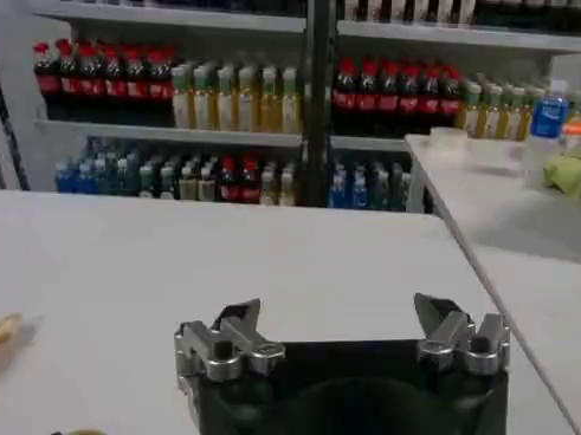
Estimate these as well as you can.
Q: Which one is closer up, the point at [439, 84] or the white table at [124, 255]?
A: The white table at [124, 255]
Q: Between the point at [394, 80] and the point at [169, 328], what's closest to the camera?
A: The point at [169, 328]
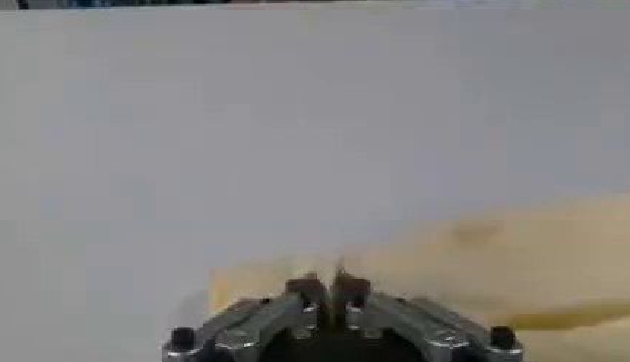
Q: Which one is closer up, the clothes at [589, 259] or the point at [88, 113]?
A: The clothes at [589, 259]
Q: Between the point at [578, 229] and the point at [317, 79], what's closest to the camera?
A: The point at [578, 229]
